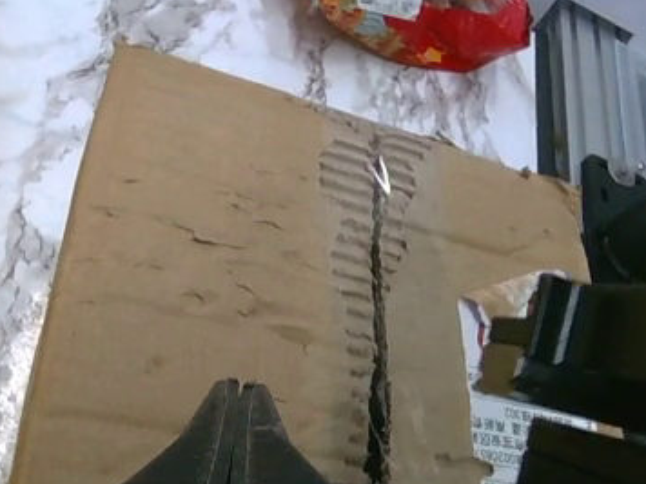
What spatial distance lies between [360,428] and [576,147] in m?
0.529

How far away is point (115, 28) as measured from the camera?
19.41 inches

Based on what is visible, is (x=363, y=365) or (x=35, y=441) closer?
(x=35, y=441)

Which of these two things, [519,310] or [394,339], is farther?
[519,310]

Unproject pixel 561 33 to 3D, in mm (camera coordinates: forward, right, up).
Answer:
(750, 237, 207)

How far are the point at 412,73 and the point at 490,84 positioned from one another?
0.084 metres

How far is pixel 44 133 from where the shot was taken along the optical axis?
42.4 centimetres

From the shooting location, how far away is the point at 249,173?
0.223 m

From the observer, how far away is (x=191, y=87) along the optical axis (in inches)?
9.07

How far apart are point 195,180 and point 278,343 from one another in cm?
5.6

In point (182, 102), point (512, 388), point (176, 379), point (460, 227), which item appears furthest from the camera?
point (460, 227)

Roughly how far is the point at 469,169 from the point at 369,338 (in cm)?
8.9

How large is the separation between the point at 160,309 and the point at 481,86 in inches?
20.25

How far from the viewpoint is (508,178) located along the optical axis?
27.6cm

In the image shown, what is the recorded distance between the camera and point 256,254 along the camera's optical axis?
0.209 meters

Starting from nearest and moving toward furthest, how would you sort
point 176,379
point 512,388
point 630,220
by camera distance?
point 512,388
point 176,379
point 630,220

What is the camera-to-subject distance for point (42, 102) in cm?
43.5

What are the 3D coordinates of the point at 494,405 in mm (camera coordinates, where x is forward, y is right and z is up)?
(218, 52, -50)

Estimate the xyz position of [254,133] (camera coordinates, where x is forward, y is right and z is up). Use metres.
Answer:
(0.233, -0.022, 0.035)

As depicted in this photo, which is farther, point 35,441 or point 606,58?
point 606,58

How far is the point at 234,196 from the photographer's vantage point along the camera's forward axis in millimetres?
216

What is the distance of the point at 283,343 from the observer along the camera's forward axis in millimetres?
197

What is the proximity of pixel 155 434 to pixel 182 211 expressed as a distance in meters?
0.067
